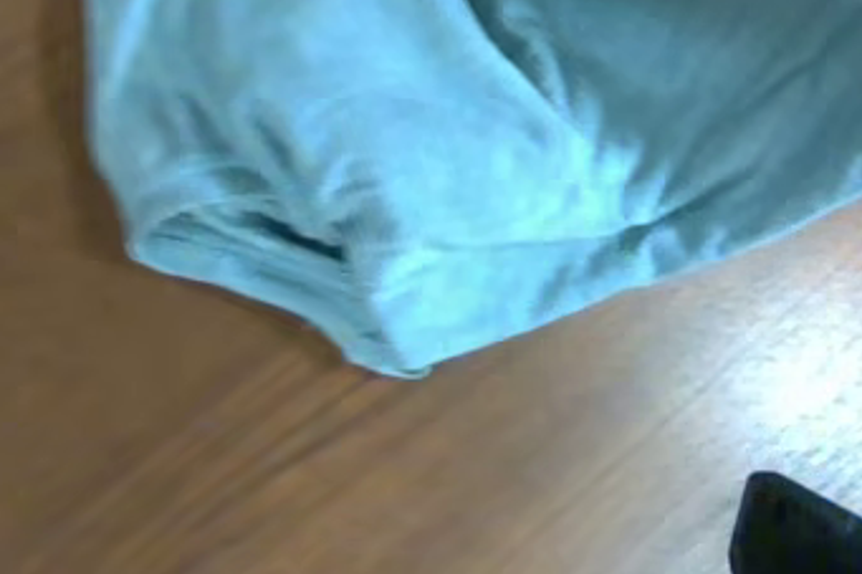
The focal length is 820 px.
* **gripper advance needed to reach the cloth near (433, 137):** 0.175 meters
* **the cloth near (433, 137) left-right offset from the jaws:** right by 0.028 meters
